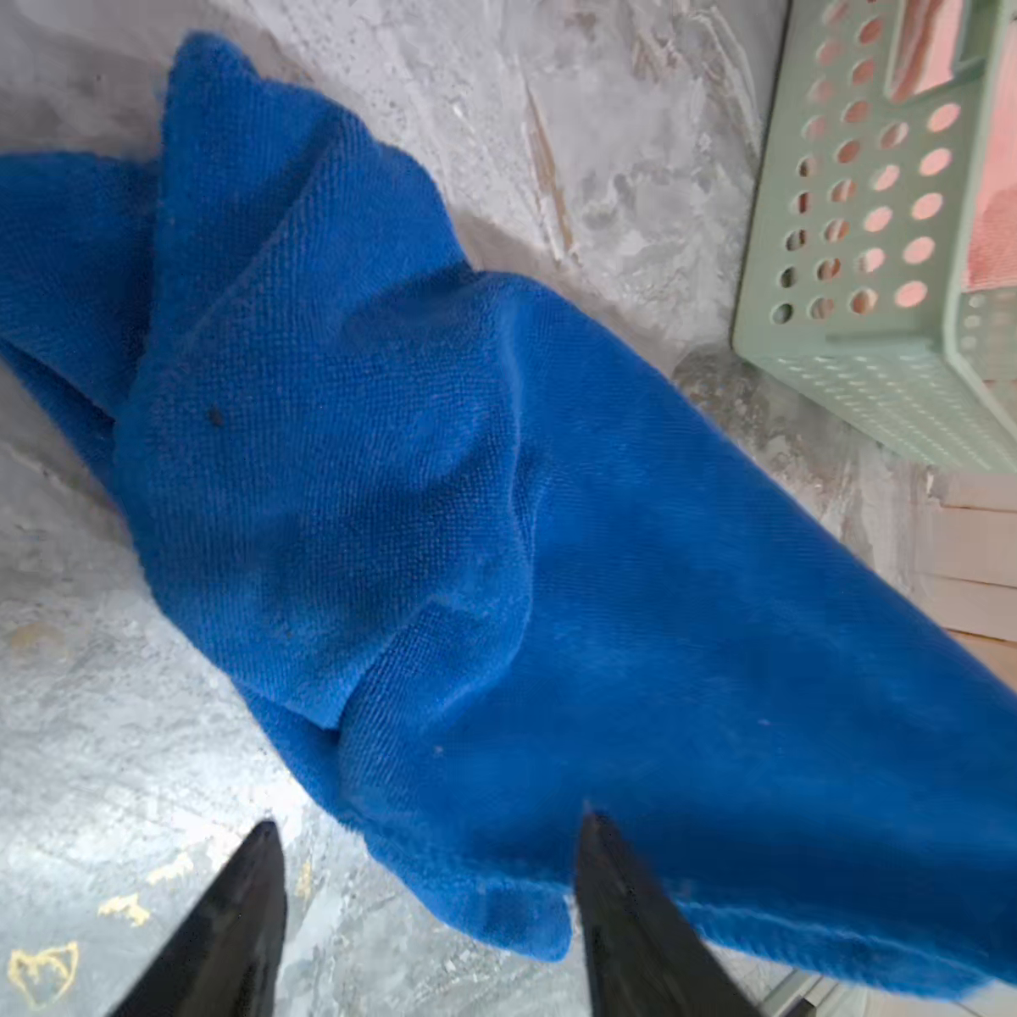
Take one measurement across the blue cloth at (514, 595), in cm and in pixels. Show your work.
Actual size ≈ 14.3 cm
Edge pixels: (329, 811), (682, 400)
Apparent size = √((682 − 329)² + (811 − 400)²) = 542 px
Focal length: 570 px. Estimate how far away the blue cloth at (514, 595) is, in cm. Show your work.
Depth = focal length × actual size / apparent size = 570 × 14.3 / 542 = 15.0 cm
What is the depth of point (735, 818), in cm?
15.7
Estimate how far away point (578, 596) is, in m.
0.17
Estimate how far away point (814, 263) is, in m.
0.24
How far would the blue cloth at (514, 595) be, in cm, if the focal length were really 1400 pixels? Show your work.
Depth = focal length × actual size / apparent size = 1400 × 14.3 / 542 = 36.9 cm
